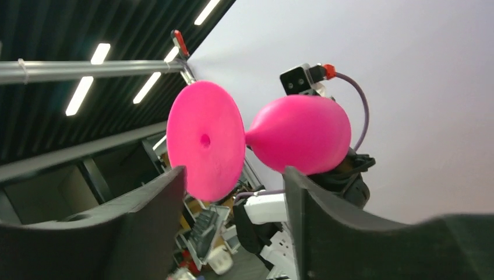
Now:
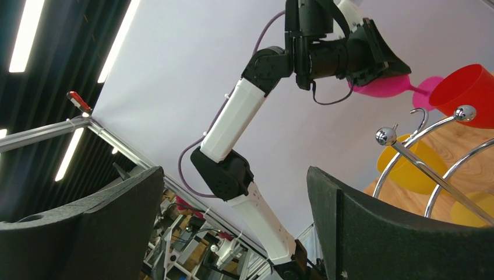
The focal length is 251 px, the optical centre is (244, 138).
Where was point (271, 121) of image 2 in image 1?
[387, 137]
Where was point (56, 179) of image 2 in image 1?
[133, 102]
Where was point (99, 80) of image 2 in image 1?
[196, 22]
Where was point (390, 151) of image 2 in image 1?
out of view
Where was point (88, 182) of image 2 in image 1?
[158, 113]
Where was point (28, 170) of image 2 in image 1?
[116, 86]
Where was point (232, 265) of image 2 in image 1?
hidden
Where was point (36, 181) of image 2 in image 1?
[119, 98]
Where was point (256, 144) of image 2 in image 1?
hidden
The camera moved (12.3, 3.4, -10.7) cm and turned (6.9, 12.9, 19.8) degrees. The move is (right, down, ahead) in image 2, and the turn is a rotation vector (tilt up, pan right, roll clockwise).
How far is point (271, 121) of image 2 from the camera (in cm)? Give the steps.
Match in image 1: (387, 137)
Lens distortion: small
Corrected for the turn = (387, 137) rotated by (-6.9, -12.9, -19.8) degrees = (317, 131)
Disparity in x = 317 − 271 = 46 px
Pixels from centre = 317 − 244 = 73 px
Depth = (focal length × move right − pixels from centre × move ahead) ÷ disparity = (251 × 12.3 − 73 × (-10.7)) ÷ 46 = (3087.3 − (-781.1)) ÷ 46 = 3868.4 ÷ 46 = 84.1 cm
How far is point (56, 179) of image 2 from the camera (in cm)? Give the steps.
Match in image 1: (133, 102)
Lens distortion: small
Corrected for the turn = (133, 102) rotated by (-6.9, -12.9, -19.8) degrees = (56, 185)
Disparity in y = 185 − 179 = 6 px, too small to triangulate
Depth ≈ 328.6 cm
